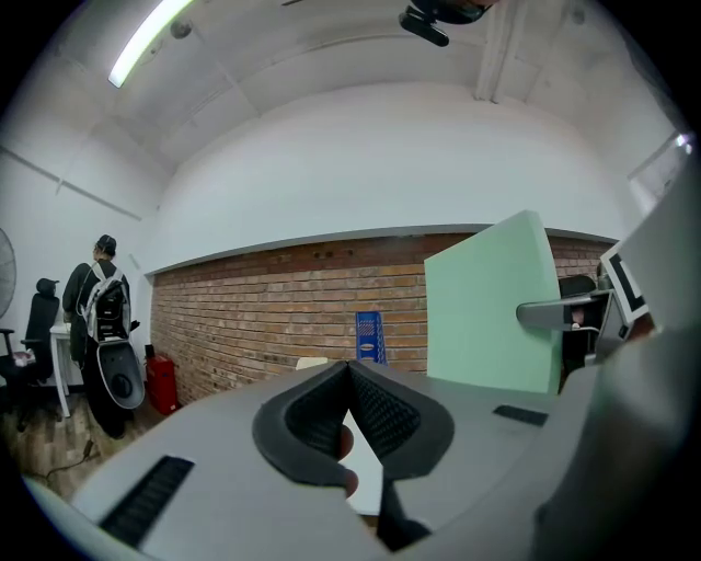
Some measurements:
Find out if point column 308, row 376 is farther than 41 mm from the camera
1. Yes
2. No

1.

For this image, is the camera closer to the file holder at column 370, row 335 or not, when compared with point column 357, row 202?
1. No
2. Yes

2.

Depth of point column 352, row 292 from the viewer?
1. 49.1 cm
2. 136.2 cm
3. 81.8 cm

3.

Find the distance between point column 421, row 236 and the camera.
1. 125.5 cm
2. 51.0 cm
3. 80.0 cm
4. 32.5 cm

3.

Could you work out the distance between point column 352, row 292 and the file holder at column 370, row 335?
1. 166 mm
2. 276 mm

2.

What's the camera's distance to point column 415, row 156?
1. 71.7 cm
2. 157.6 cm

1.

